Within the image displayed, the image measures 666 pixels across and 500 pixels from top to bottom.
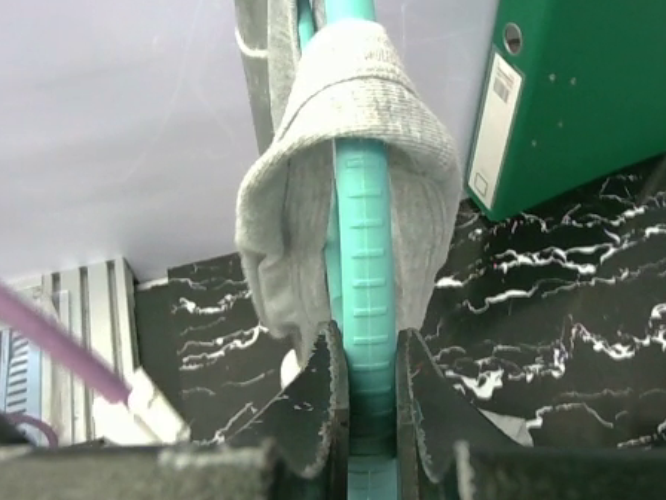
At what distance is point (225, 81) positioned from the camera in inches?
21.03

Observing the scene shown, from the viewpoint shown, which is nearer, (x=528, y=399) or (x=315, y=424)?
(x=315, y=424)

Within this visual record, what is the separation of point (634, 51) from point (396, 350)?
56.8cm

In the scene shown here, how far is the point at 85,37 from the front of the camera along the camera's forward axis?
472mm

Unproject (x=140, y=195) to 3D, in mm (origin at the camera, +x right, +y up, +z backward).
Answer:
(-196, 55, -617)

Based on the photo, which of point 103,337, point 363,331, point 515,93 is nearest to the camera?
point 363,331

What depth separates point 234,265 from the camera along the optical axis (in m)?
0.674

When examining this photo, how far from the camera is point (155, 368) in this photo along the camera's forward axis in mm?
604

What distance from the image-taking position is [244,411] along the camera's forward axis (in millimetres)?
567

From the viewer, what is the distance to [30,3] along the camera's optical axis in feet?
1.451

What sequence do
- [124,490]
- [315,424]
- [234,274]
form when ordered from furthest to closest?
[234,274] → [315,424] → [124,490]

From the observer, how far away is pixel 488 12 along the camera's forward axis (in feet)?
1.783

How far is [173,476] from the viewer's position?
1.33 inches

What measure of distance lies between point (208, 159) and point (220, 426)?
0.262 meters

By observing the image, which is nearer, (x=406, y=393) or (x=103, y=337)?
(x=406, y=393)

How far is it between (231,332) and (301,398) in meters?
0.537

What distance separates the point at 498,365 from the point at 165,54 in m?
0.423

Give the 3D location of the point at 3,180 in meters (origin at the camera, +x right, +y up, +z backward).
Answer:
(-0.302, 0.063, -0.562)

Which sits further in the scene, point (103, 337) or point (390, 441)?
point (103, 337)

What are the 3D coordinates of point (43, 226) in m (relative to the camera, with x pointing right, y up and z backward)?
(-0.294, 0.023, -0.620)

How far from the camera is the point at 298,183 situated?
14.7 centimetres

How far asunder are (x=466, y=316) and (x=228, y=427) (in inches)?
10.52

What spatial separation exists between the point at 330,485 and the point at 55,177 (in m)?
0.574
